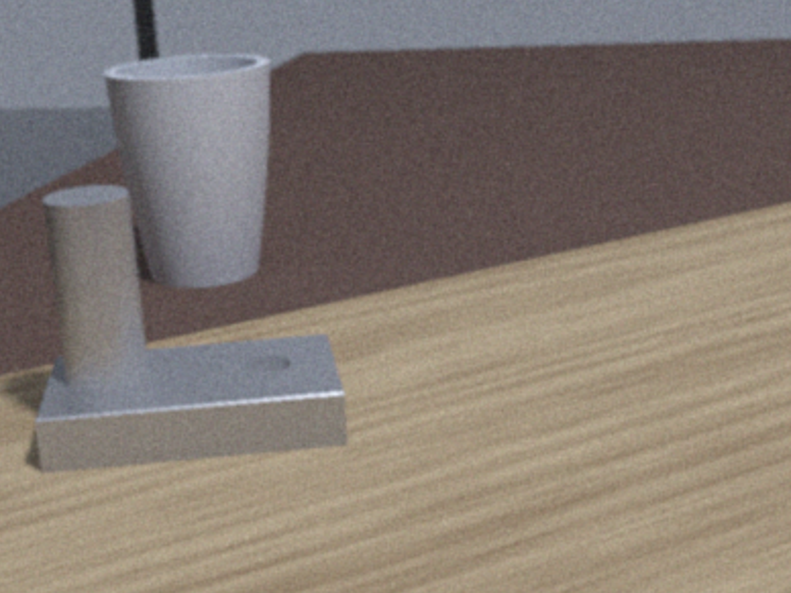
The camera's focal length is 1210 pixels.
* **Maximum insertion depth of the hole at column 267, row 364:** 0.3 cm
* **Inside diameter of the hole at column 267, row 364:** 1.2 cm
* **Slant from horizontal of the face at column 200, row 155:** 84 deg
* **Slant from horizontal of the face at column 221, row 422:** 90 deg
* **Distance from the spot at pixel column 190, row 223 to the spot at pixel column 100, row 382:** 12.7 cm
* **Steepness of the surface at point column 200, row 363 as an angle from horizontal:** 0 deg
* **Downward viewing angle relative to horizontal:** 19 deg
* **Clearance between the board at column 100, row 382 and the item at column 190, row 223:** 9.7 cm
